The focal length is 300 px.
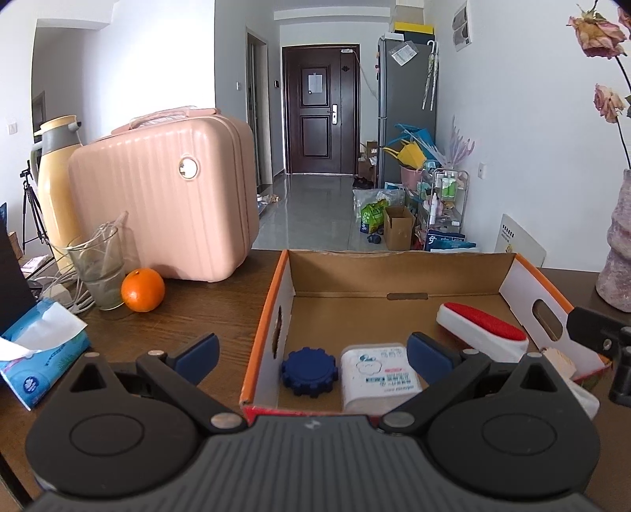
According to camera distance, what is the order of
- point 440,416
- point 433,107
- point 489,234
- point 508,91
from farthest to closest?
point 433,107
point 489,234
point 508,91
point 440,416

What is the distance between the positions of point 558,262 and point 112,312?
123.9 cm

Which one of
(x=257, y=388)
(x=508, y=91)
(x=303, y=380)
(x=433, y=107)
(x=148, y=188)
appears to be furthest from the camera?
(x=433, y=107)

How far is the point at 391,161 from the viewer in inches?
105.55

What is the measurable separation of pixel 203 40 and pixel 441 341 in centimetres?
283.7

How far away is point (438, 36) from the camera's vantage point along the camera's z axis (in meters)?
1.950

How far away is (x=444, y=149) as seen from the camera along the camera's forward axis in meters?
2.219

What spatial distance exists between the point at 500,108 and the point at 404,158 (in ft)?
4.180

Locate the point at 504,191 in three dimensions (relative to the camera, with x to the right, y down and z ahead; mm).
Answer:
(951, -356, 1215)

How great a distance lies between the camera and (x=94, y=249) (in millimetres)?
336

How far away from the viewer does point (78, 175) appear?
13.25 inches

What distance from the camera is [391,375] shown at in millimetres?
220

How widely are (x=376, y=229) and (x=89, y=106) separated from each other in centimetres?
343.5

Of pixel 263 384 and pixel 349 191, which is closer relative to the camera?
pixel 263 384

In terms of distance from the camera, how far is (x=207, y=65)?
2.039 metres

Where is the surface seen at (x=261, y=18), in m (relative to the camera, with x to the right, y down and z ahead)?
(-0.682, -3.190, 2.827)

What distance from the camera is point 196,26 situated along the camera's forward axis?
184.4 centimetres

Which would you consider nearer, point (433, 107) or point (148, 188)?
point (148, 188)

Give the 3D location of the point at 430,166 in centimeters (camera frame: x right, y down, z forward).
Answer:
(86.8, -71.1, 198.9)

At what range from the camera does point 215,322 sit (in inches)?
13.65

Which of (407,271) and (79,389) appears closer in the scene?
(79,389)

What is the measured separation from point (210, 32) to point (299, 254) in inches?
105.03

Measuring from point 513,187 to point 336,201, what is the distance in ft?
7.682
